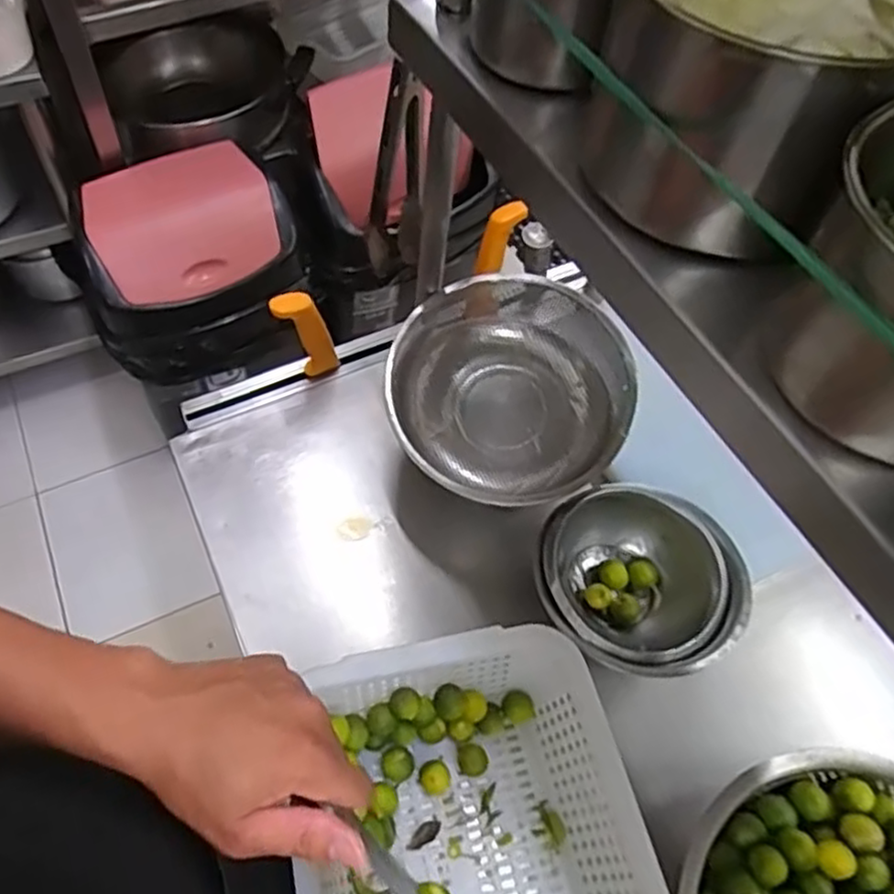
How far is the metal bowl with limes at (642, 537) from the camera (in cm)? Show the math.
Edges: (535, 580), (750, 580)
Actual span ~ 18.9 cm
Apparent span = 750 - 535 = 215 px
Focal length ~ 710 px
Depth = focal length * actual span / apparent span = 710 * 18.9 / 215 = 62.4 cm
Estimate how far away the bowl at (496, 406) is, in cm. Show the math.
Edges: (384, 391), (638, 391)
Actual span ~ 24.4 cm
Apparent span = 638 - 384 = 254 px
Depth = focal length * actual span / apparent span = 710 * 24.4 / 254 = 68.2 cm
